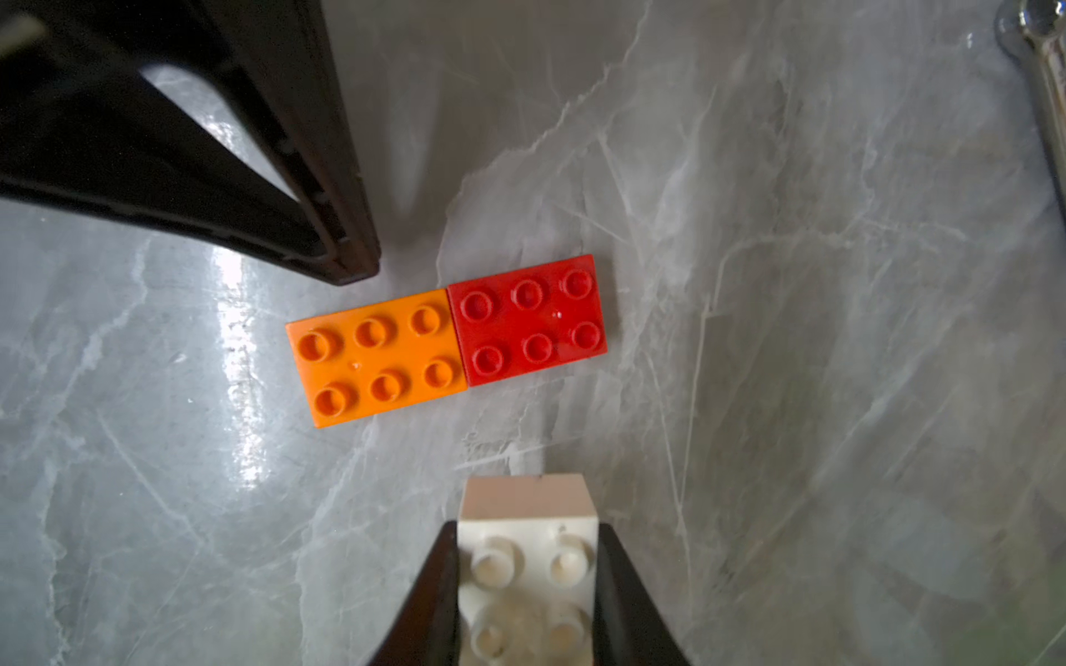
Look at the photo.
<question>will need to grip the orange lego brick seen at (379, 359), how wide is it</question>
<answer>Something like 0.031 m.</answer>
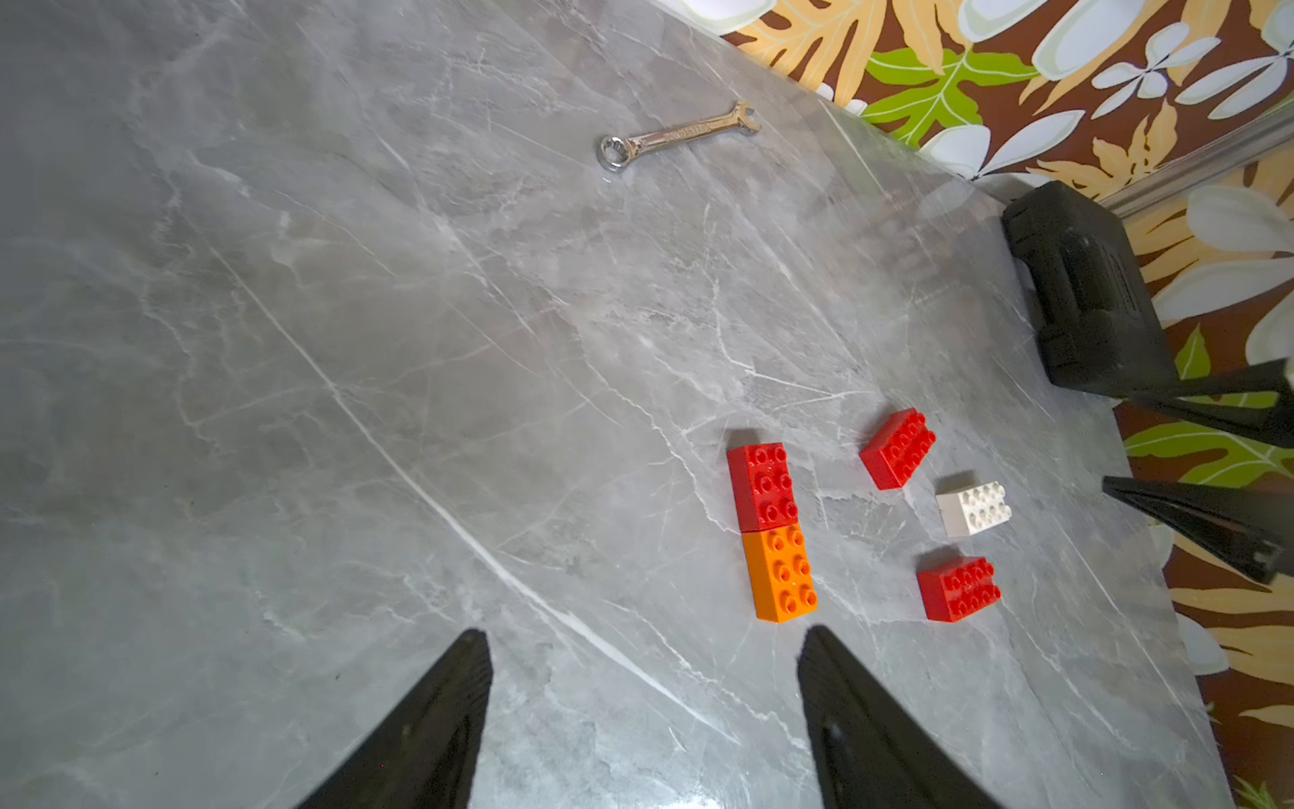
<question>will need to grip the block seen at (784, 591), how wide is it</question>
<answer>Something like 0.037 m.</answer>
